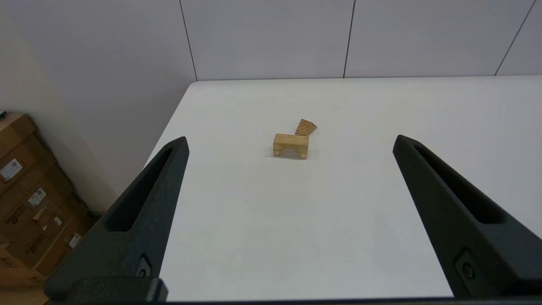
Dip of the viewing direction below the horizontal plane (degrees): 40
